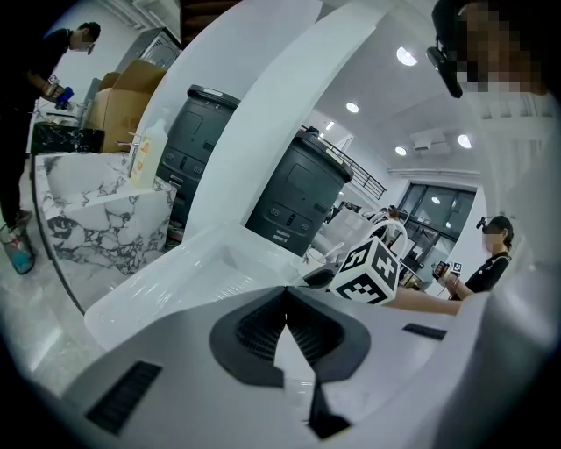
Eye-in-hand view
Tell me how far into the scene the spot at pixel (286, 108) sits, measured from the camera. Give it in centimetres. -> 36.9
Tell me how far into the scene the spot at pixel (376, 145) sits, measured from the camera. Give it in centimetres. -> 465.2
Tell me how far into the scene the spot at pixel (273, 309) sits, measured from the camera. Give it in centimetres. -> 8.5
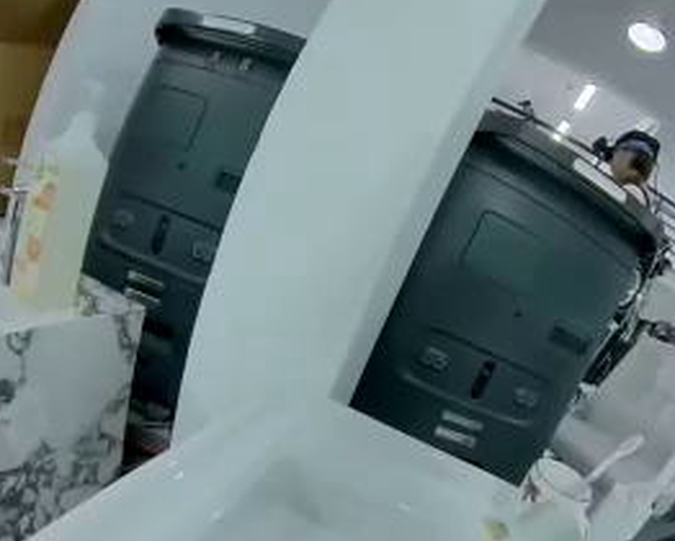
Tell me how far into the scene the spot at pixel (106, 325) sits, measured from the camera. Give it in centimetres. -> 51.0
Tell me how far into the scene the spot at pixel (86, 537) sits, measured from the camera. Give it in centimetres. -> 19.5
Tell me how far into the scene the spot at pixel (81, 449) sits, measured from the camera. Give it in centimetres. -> 50.5
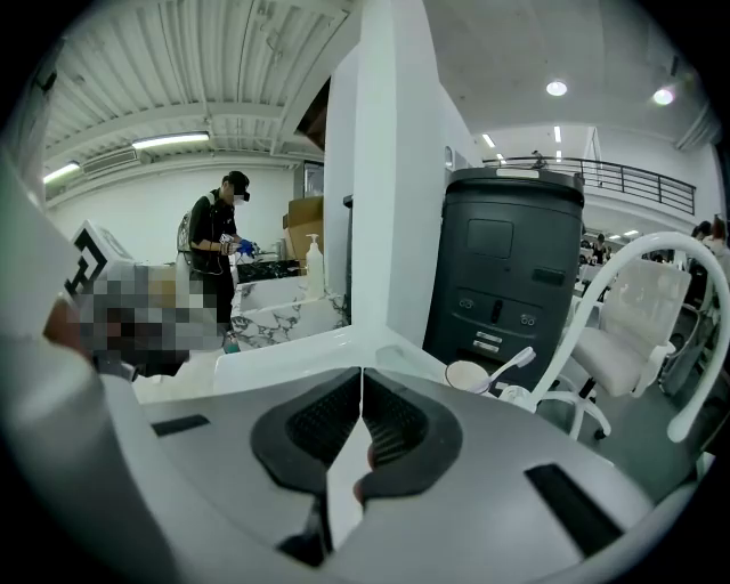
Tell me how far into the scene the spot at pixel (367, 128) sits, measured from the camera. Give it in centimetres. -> 44.0
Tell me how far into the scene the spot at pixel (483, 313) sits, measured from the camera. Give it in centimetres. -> 56.2
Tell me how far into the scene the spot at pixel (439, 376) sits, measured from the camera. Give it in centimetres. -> 33.5
